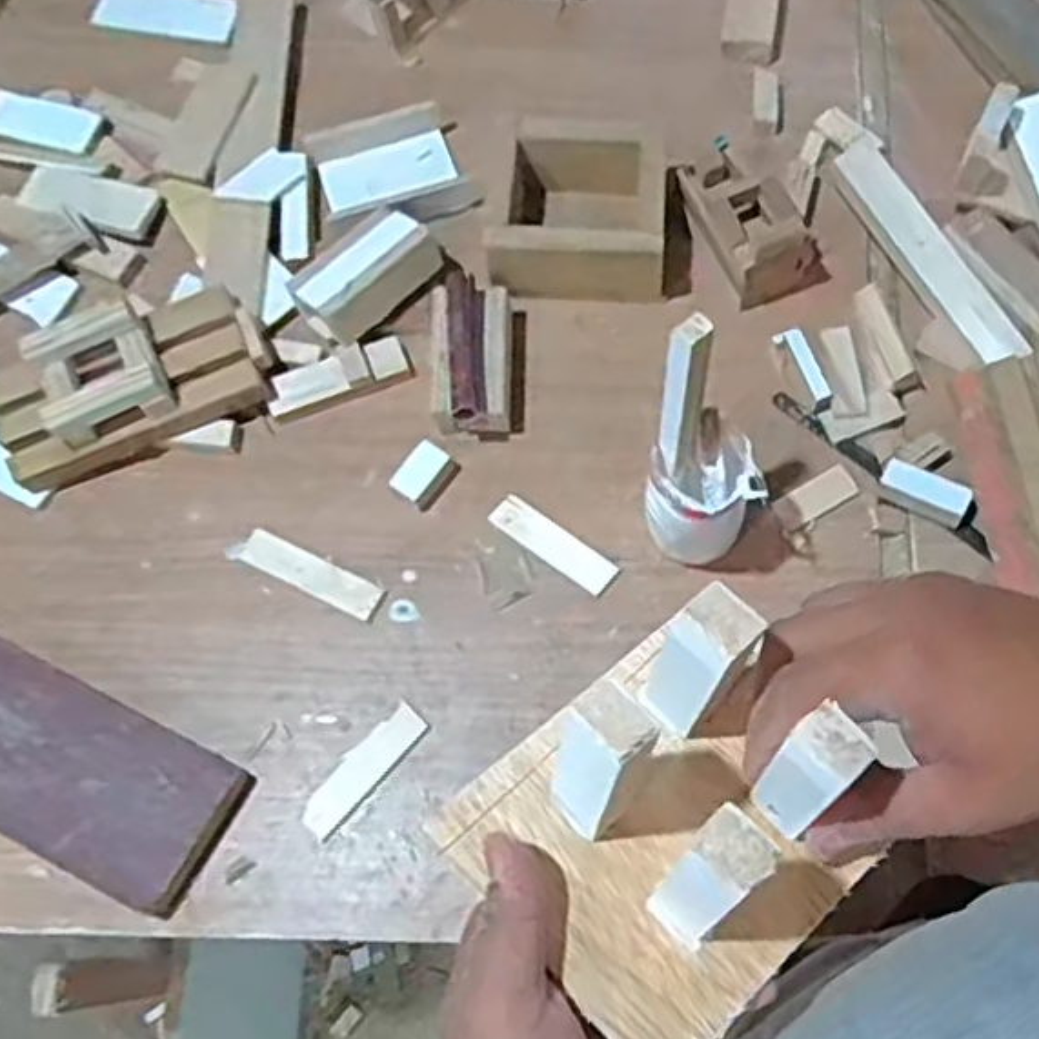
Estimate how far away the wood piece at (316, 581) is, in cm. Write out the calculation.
Edges: (242, 542), (379, 608)
Real size ≈ 9.8 cm
Size in pixels = sqrt((379 - 242)^2 + (608 - 542)^2) = 152 px
Focal length ≈ 1020 px
Distance from the camera = focal length * real size / size in pixels = 1020 * 9.8 / 152 = 65.8 cm
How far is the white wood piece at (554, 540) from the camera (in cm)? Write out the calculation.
Edges: (496, 506), (610, 585)
Real size ≈ 9.1 cm
Size in pixels = sqrt((610 - 496)^2 + (585 - 506)^2) = 139 px
Distance from the camera = focal length * real size / size in pixels = 1020 * 9.1 / 139 = 66.8 cm
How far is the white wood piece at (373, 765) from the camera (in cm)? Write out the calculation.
Edges: (415, 711), (308, 833)
Real size ≈ 9.8 cm
Size in pixels = sqrt((415 - 308)^2 + (833 - 711)^2) = 162 px
Distance from the camera = focal length * real size / size in pixels = 1020 * 9.8 / 162 = 61.7 cm
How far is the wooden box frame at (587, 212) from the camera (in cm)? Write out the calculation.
Edges: (484, 233), (667, 233)
Real size ≈ 12.7 cm
Size in pixels = 667 - 484 = 183 px
Distance from the camera = focal length * real size / size in pixels = 1020 * 12.7 / 183 = 70.8 cm
